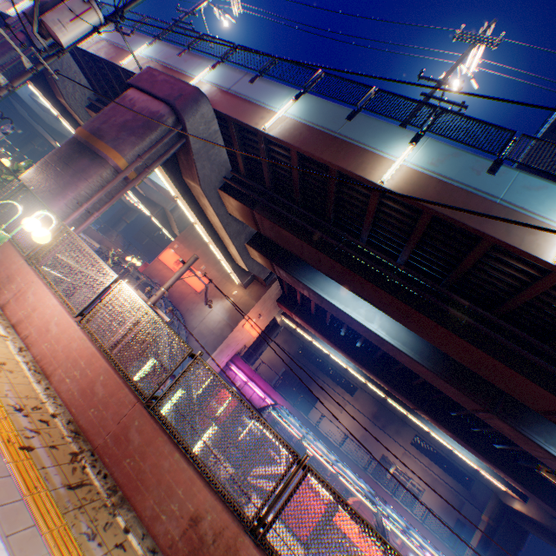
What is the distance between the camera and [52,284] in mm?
6242

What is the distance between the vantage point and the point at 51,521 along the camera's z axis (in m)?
3.26

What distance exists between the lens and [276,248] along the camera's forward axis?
1888 cm

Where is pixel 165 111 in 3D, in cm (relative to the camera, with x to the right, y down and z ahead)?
(-450, -665, 1111)

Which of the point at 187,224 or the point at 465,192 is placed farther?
the point at 187,224

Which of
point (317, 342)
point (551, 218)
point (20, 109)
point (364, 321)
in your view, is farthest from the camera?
point (20, 109)

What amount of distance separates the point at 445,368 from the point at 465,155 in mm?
10515

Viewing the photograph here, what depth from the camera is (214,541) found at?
390 cm

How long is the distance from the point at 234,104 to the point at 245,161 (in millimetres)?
2536

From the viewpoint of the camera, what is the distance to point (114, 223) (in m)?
51.5

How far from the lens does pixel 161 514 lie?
413 centimetres

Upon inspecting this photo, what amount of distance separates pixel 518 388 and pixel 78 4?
1912 centimetres

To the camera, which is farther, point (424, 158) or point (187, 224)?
point (187, 224)

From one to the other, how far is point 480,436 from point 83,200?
30148 millimetres

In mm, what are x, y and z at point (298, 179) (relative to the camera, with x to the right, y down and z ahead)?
(848, -4096, 11547)

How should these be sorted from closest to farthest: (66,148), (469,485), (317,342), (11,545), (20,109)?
(11,545), (66,148), (317,342), (469,485), (20,109)

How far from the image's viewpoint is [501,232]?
24.9 feet

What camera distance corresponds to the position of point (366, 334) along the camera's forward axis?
17.1m

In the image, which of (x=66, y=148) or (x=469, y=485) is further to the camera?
(x=469, y=485)

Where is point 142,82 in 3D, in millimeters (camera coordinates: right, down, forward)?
(-5892, -8452, 12047)

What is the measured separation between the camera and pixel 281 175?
1278cm

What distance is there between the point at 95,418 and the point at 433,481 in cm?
4842

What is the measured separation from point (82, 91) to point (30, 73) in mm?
13101
